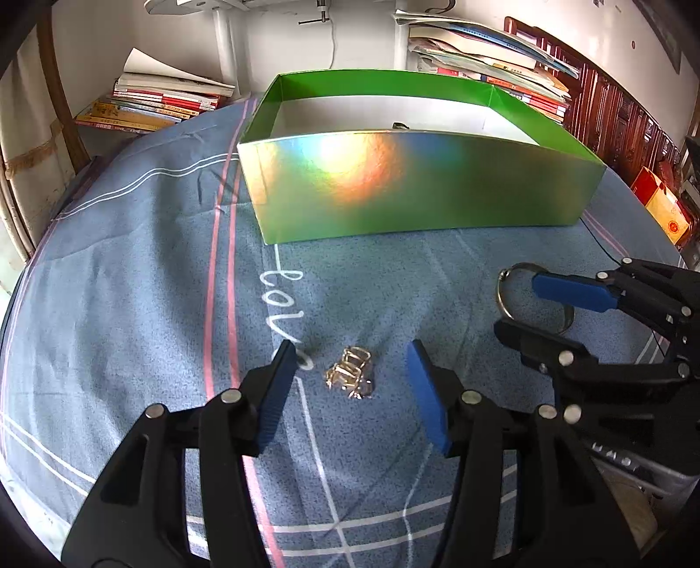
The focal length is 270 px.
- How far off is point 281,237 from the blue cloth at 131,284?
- 122 mm.
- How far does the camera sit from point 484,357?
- 124 mm.
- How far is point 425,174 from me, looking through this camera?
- 138 mm.
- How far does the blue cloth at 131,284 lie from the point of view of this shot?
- 150 mm.
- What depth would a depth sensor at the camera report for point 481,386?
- 115 mm.
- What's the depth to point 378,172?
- 134 mm.
